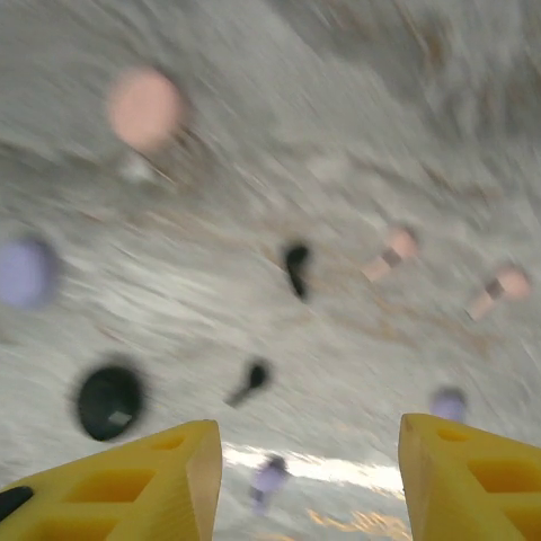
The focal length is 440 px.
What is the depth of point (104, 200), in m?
0.303
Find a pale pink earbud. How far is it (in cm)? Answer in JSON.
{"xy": [512, 282], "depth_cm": 22.6}
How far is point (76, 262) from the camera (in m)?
0.309
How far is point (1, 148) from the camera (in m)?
0.332
